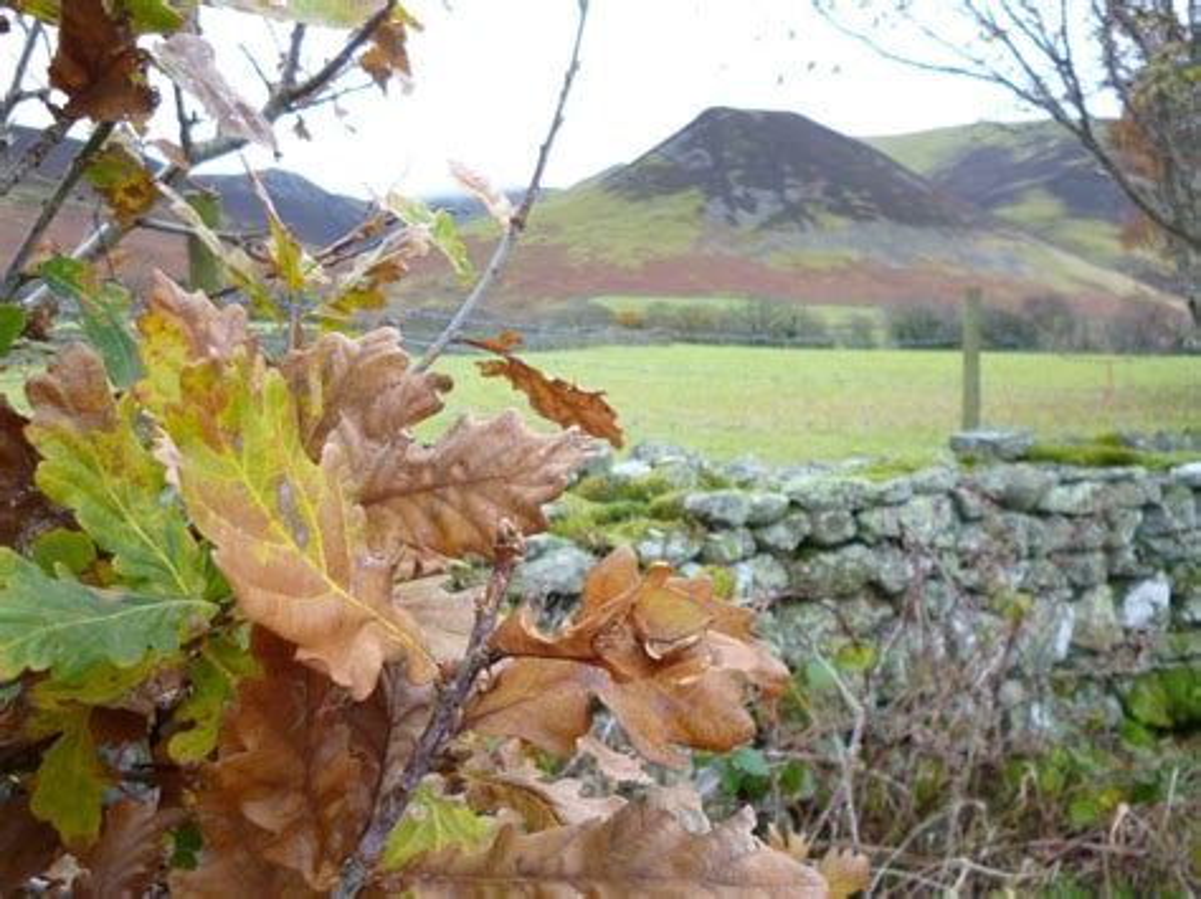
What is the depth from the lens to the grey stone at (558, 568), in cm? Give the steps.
Opposite edges: (516, 571), (591, 569)
Physical size across the line of sight: about 17.5 cm
Apparent size = sqrt((591 - 516)^2 + (571 - 569)^2) = 75 px
Focal length: about 1270 px
Depth = focal length * physical size / apparent size = 1270 * 17.5 / 75 = 296.3 cm
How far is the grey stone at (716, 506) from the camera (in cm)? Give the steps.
Opposite edges: (683, 508), (749, 508)
Physical size across the line of sight: about 18.4 cm
Apparent size = 749 - 683 = 66 px
Depth = focal length * physical size / apparent size = 1270 * 18.4 / 66 = 354.1 cm
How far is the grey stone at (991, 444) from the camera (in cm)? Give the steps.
Opposite edges: (948, 443), (1033, 444)
Physical size across the line of sight: about 33.4 cm
Apparent size = sqrt((1033 - 948)^2 + (444 - 443)^2) = 85 px
Depth = focal length * physical size / apparent size = 1270 * 33.4 / 85 = 499.0 cm
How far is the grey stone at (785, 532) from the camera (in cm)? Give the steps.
Opposite edges: (758, 545), (810, 520)
Physical size across the line of sight: about 16.5 cm
Apparent size = sqrt((810 - 758)^2 + (545 - 520)^2) = 58 px
Depth = focal length * physical size / apparent size = 1270 * 16.5 / 58 = 361.3 cm
